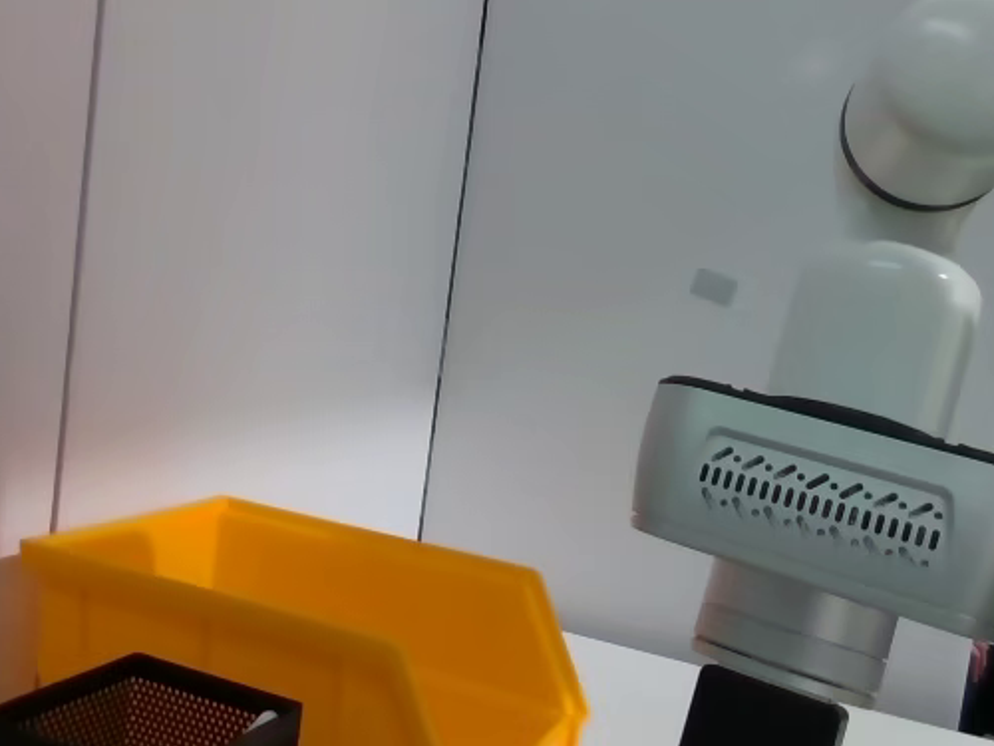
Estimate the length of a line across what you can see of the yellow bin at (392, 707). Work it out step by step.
Real span ≈ 23.8 cm
Opposite edges: (41, 617), (577, 743)
Span in the image = √((577 - 41)² + (743 - 617)²) = 551 px
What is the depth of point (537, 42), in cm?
89.1
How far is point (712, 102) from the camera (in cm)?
85.1
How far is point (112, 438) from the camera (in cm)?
57.8
